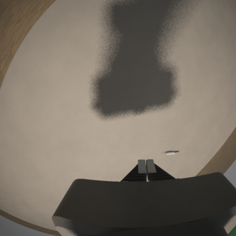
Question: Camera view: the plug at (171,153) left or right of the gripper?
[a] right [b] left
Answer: a

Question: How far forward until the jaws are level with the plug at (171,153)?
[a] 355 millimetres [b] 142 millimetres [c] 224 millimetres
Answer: b

